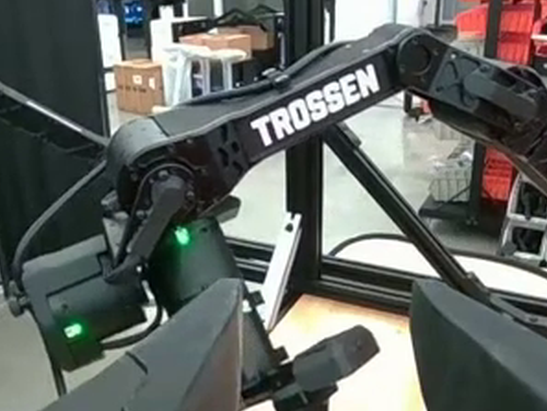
Input: Determine whether the surface at (490, 242) is positioned farther from the camera than the surface at (435, 41). Return a boolean.
Output: true
Input: Compute the depth of the surface at (65, 0) in camera coordinates. (in m) Round it.
Output: approximately 1.9 metres
Input: Please determine whether the surface at (190, 380) is closer to the camera than the surface at (80, 6). Return a boolean.
Output: true
Input: Depth to the surface at (34, 343), please. (in m) Round it.
Output: approximately 2.1 metres
Input: Based on this photo, what's the distance between the surface at (511, 410) and the surface at (435, 41) in m? Round it.
Output: approximately 0.4 metres
